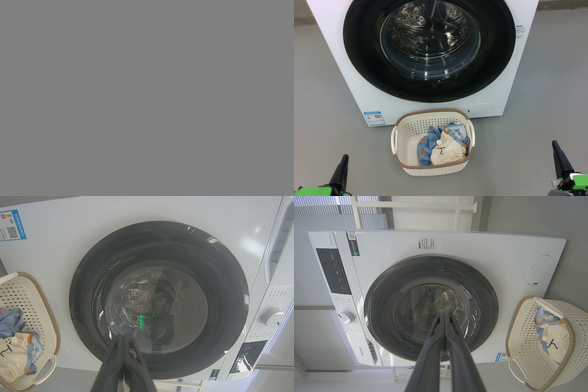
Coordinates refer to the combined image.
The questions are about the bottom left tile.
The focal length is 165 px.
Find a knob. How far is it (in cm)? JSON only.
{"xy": [272, 316], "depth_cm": 41.6}
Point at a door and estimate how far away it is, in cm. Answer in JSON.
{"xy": [224, 294], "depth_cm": 39.0}
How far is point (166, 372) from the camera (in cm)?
52.0
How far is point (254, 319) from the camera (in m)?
0.440
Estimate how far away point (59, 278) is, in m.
0.441
